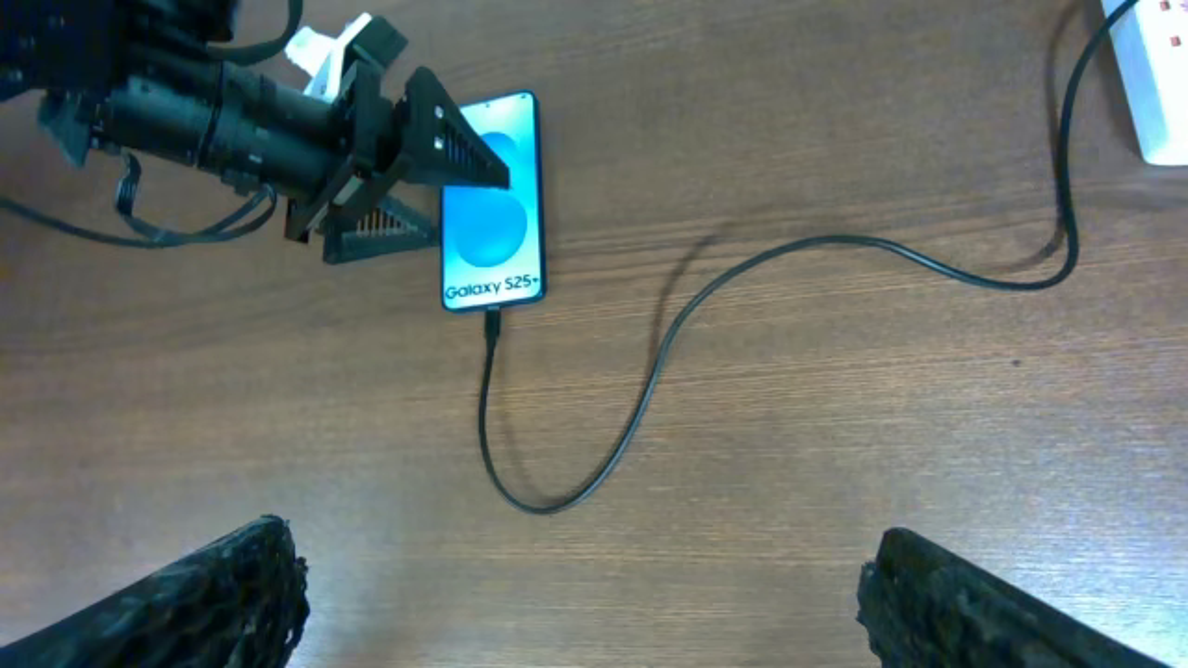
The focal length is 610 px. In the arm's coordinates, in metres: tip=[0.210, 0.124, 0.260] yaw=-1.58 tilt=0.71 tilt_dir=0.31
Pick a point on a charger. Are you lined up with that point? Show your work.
Charger: pixel (637, 418)
Going straight down, the gripper lands at: (714, 501)
Offset right in the picture ≈ -0.044 m
Offset up in the picture ≈ 0.049 m
Picture right, in the arm's axes = (cos(yaw), sin(yaw)) = (cos(-1.58), sin(-1.58)) = (-0.009, -1.000)
Picture up, in the arm's axes = (-sin(yaw), cos(yaw)) = (1.000, -0.009)
Move = offset right · picture right + offset up · picture up = -0.044 · (-0.009, -1.000) + 0.049 · (1.000, -0.009) = (0.049, 0.044) m
New position = tip + move = (0.210, 0.124) + (0.049, 0.044) = (0.259, 0.168) m
Length of the move = √(0.049² + 0.044²) = 0.066 m
Lined up (within 0.02 m)? 0.066 ≥ 0.02, so no
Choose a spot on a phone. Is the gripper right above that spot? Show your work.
Phone: pixel (492, 205)
Going straight down, the gripper lands at: (714, 501)
Offset right in the picture ≈ -0.143 m
Offset up in the picture ≈ 0.199 m
Picture right, in the arm's axes = (cos(yaw), sin(yaw)) = (cos(-1.58), sin(-1.58)) = (-0.009, -1.000)
Picture up, in the arm's axes = (-sin(yaw), cos(yaw)) = (1.000, -0.009)
Move = offset right · picture right + offset up · picture up = -0.143 · (-0.009, -1.000) + 0.199 · (1.000, -0.009) = (0.200, 0.141) m
New position = tip + move = (0.210, 0.124) + (0.200, 0.141) = (0.410, 0.265) m
Length of the move = √(0.200² + 0.141²) = 0.245 m
Lined up (within 0.02 m)? 0.245 ≥ 0.02, so no
